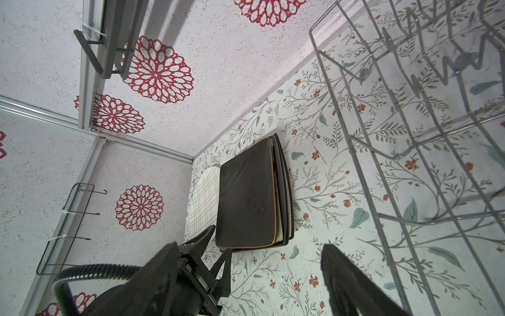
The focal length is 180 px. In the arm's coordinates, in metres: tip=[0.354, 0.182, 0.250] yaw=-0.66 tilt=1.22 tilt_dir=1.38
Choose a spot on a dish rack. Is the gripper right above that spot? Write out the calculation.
Dish rack: at (428, 16)
Going straight down, the gripper lands at: (393, 258)
Offset right in the image: about 0.147 m
Offset up in the image: about 0.281 m
Image right, in the arm's axes = (cos(yaw), sin(yaw)) = (cos(-0.66), sin(-0.66)) = (0.790, -0.613)
Image up, in the arm's axes = (-sin(yaw), cos(yaw)) = (0.613, 0.790)
Move = offset right * image right + offset up * image up = 0.147 * (0.790, -0.613) + 0.281 * (0.613, 0.790) = (0.288, 0.132) m
Target = tip + move = (0.354, 0.182) + (0.288, 0.132) = (0.642, 0.314) m
Distance to move = sqrt(0.288^2 + 0.132^2) = 0.317 m
Lined up (within 0.02 m)? 0.317 >= 0.02, so no
